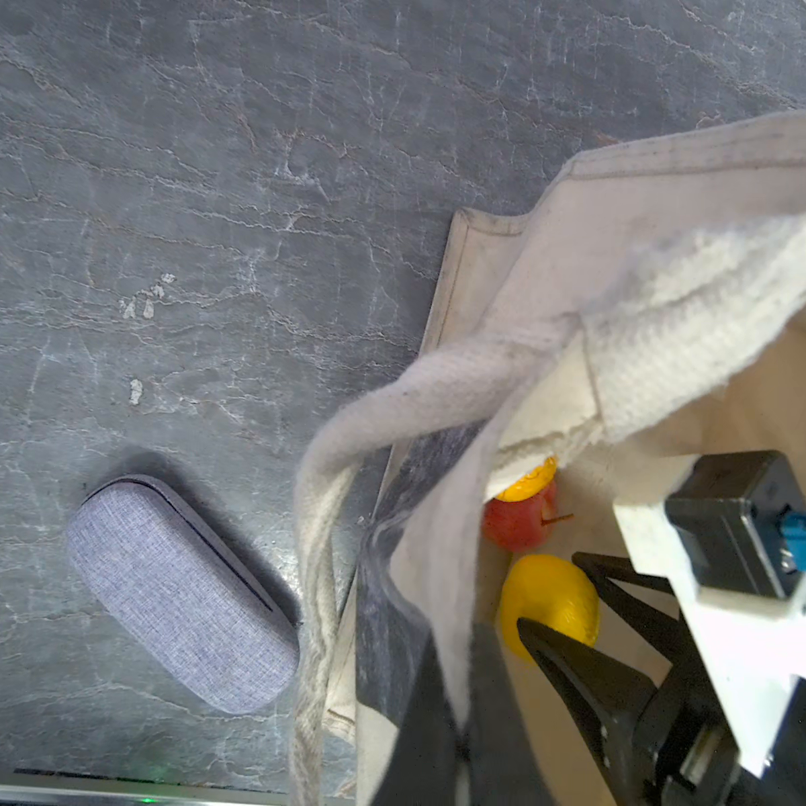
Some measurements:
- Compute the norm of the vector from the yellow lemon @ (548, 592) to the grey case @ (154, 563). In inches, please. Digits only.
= 8.8
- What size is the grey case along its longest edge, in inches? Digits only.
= 6.2
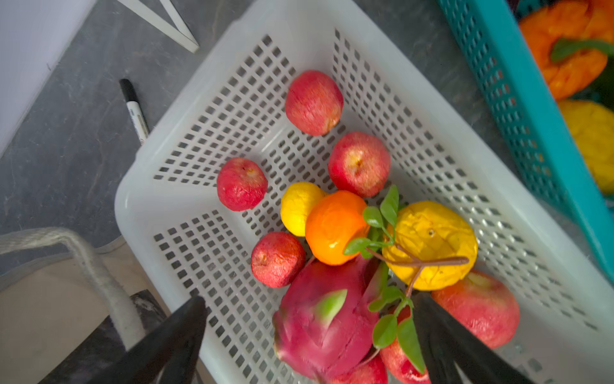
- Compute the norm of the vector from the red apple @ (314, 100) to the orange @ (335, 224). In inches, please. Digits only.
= 4.1
